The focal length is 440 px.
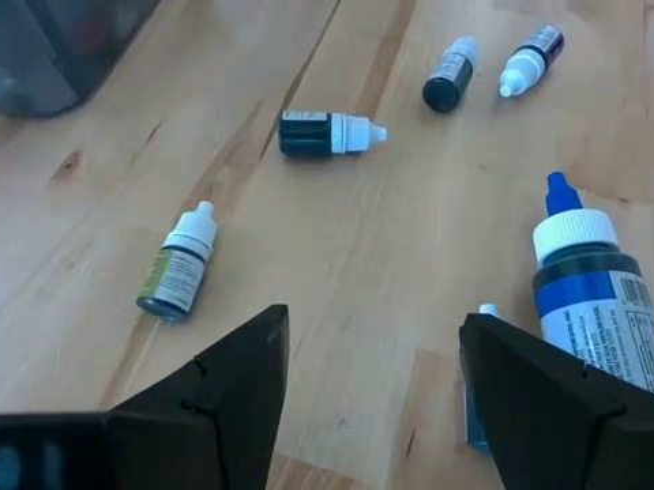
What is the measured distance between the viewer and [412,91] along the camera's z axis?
0.226 metres

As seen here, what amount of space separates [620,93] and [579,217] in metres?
0.117

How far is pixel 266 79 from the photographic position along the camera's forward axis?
0.231 m

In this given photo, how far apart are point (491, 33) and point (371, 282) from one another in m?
0.172

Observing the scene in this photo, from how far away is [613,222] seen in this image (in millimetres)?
186

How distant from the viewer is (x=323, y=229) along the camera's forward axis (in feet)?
0.611

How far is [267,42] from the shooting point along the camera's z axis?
0.246m

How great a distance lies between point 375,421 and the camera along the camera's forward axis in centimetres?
14.9

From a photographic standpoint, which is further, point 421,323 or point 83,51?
point 83,51

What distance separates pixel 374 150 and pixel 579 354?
0.399ft

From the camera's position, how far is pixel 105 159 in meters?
0.207

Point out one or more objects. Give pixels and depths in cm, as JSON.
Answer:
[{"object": "blue-capped bottle", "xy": [586, 294], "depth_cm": 13.6}]

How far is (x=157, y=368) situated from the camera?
0.159 meters

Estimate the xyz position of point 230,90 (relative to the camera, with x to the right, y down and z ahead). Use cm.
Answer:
(-4.9, -7.9, 22.8)

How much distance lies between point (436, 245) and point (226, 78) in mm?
141

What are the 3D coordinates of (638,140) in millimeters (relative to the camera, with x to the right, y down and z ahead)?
(151, -50, 208)

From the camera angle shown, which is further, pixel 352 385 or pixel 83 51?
pixel 83 51

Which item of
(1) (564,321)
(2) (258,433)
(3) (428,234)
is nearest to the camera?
(2) (258,433)
